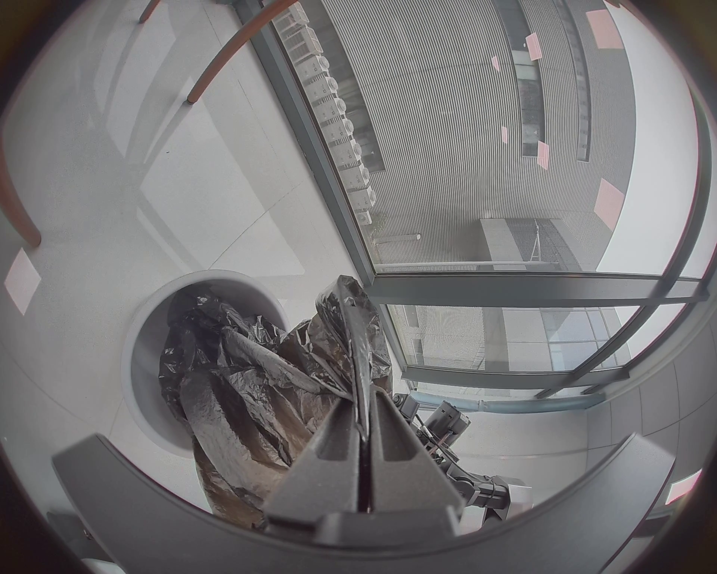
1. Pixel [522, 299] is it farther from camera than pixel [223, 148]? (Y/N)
Y
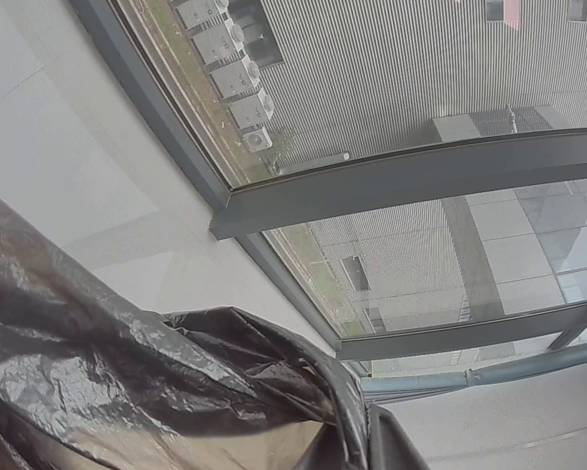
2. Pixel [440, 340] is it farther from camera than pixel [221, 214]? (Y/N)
Y
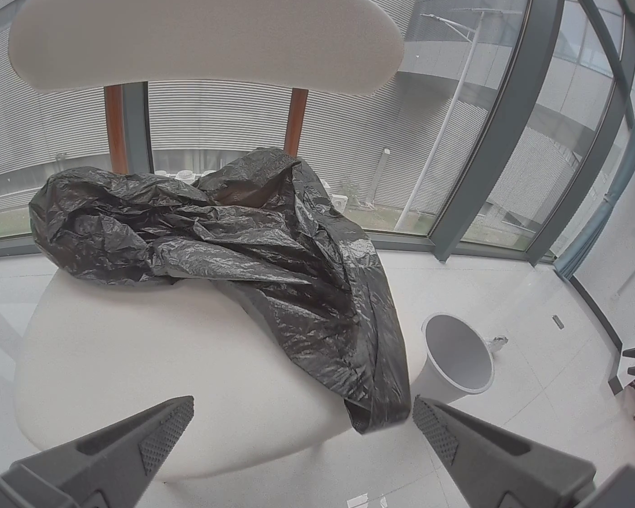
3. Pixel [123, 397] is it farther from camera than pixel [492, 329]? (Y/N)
N
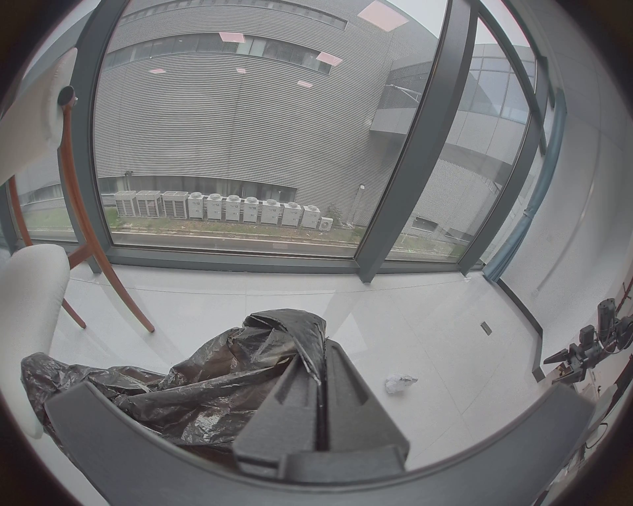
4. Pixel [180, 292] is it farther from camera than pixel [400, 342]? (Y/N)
N
